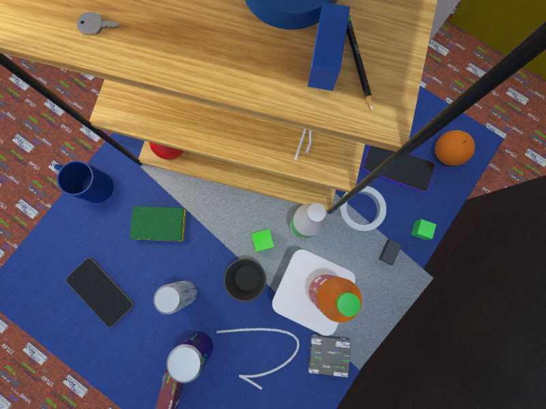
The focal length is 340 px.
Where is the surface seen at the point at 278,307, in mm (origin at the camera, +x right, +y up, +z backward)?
(11, -189, -627)

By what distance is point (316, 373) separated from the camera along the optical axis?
27.66 inches

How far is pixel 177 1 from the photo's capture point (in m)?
0.37

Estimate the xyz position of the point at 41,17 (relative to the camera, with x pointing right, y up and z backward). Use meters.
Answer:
(-0.246, 0.199, -0.361)

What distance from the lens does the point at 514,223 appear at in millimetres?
844

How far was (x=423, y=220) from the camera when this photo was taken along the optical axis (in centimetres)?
74.8

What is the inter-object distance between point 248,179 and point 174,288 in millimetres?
289

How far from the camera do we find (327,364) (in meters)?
0.71

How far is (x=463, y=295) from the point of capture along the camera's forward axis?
2.786 feet

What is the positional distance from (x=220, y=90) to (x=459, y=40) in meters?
1.86

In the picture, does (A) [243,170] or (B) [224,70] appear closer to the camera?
(B) [224,70]

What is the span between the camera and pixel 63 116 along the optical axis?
1649mm

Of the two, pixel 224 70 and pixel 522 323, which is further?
pixel 522 323

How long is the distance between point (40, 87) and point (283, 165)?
35.3cm

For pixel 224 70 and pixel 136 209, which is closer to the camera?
pixel 224 70

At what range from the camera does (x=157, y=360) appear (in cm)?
72.8

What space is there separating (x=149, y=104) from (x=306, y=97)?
1.112 feet
